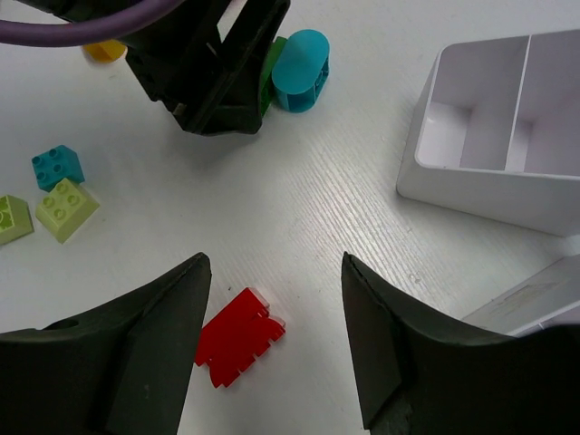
- To protect a centred gripper from the white plastic divided tray at pixel (489, 190), on which side should a bumper pad go, left or right?
- Right.
- Along the image's horizontal, which way should someone push the red studded brick at pixel (237, 337) to move it toward the cyan square brick at pixel (56, 166), left or right?
- Left.
- If you nudge a selection box from the cyan square brick at pixel (56, 166) to the red studded brick at pixel (237, 337) on this image using arrow keys, do you press left or right?
- Right.
